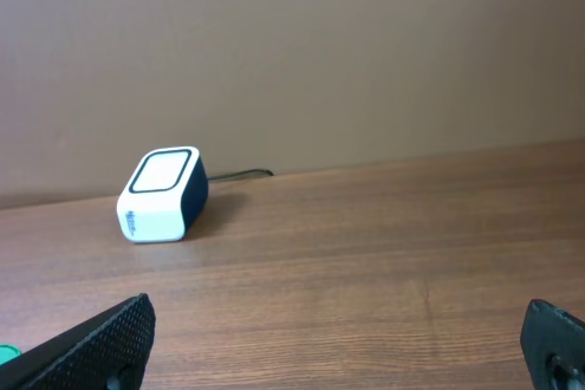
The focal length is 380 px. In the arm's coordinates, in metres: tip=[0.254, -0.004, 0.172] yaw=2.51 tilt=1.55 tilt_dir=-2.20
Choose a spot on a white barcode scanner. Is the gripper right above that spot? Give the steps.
White barcode scanner: at (164, 195)
Spot straight below the gripper: below the picture
Gap right in the picture ≈ -0.237 m
Gap up in the picture ≈ 0.352 m
Picture right, in the arm's axes = (cos(yaw), sin(yaw)) = (cos(2.51), sin(2.51)) = (-0.807, 0.590)
Picture up, in the arm's axes = (-sin(yaw), cos(yaw)) = (-0.590, -0.807)
Move = gap right × picture right + gap up × picture up = -0.237 × (-0.807, 0.590) + 0.352 × (-0.590, -0.807) = (-0.016, -0.424) m
Goal = tip + move = (0.254, -0.004) + (-0.016, -0.424) = (0.238, -0.428) m
Distance to move = √((-0.016)² + (-0.424)²) = 0.424 m
Lined up (within 0.02 m)? 0.424 ≥ 0.02, so no
